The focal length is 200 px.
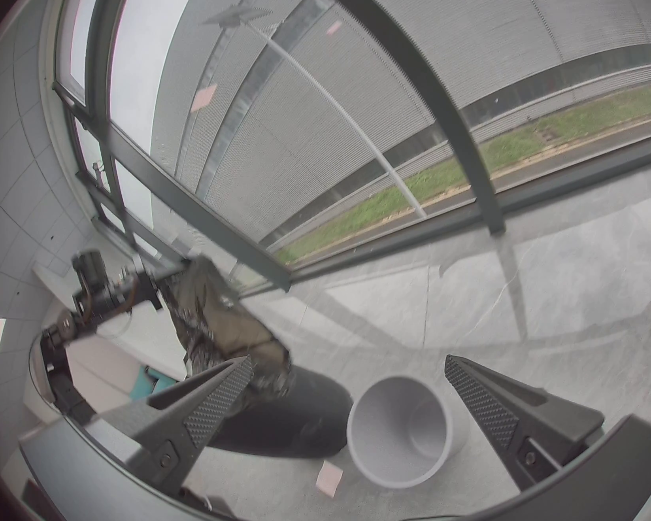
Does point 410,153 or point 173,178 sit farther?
point 173,178

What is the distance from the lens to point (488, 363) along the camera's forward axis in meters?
0.412

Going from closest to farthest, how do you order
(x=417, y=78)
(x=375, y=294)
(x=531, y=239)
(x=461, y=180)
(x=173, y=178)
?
(x=417, y=78), (x=531, y=239), (x=461, y=180), (x=375, y=294), (x=173, y=178)

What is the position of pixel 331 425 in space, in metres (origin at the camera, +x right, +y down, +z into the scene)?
(0.009, 0.509, 0.528)

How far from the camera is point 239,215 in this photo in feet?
4.347

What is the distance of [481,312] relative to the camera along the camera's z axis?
1.662 feet

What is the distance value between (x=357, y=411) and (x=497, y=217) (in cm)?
73.1

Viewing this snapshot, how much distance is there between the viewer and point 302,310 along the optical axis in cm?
131.5

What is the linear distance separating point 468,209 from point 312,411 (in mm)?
922

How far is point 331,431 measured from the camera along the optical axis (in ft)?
1.719

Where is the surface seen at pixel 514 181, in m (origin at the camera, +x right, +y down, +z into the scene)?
(0.701, -0.299, 0.548)

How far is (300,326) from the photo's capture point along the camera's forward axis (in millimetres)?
1220

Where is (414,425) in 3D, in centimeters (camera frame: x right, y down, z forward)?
(23.6, 45.9, 43.8)

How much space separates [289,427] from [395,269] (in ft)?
2.443

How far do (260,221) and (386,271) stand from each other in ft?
2.776

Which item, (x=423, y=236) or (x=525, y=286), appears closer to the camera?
(x=525, y=286)

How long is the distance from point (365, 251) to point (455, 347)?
27.15 inches

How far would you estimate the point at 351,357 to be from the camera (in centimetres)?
79.6

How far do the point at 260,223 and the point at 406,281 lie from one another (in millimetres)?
965

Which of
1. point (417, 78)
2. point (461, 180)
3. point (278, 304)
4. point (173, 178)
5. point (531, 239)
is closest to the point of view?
point (417, 78)

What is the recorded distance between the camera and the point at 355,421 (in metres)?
0.382

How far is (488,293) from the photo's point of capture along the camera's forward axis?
0.521 m

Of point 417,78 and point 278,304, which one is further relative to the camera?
point 278,304
